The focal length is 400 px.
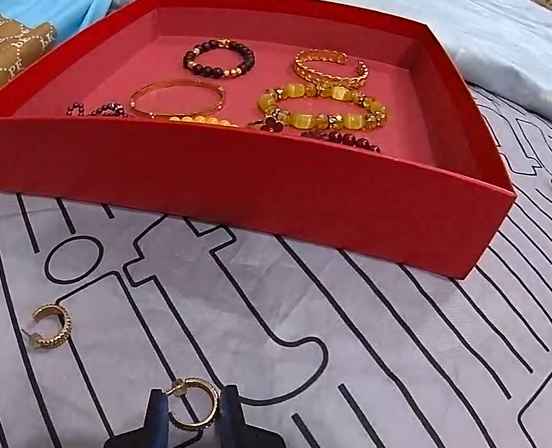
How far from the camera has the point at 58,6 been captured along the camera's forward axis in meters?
0.34

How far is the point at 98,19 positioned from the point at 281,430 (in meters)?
0.43

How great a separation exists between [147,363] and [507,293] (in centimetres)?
16.1

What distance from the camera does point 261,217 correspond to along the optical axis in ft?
0.54

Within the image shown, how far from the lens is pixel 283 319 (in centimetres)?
14.5

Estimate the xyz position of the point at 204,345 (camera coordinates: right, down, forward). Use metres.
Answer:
(-0.025, 0.042, 0.134)

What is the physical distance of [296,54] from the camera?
302 millimetres

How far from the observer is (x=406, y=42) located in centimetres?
31.5

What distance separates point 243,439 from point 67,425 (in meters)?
0.07

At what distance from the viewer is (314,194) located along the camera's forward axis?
0.496 feet

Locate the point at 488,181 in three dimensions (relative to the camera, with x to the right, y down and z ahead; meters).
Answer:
(0.091, -0.022, 0.154)

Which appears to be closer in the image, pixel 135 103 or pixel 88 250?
pixel 88 250

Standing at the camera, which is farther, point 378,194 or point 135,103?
point 135,103

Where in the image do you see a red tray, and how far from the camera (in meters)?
(245,192), 0.157 meters

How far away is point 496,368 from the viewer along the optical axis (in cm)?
13.8

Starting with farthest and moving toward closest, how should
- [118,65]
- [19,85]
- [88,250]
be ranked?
[118,65] → [19,85] → [88,250]

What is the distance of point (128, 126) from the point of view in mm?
142

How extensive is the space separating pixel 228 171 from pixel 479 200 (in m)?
0.09
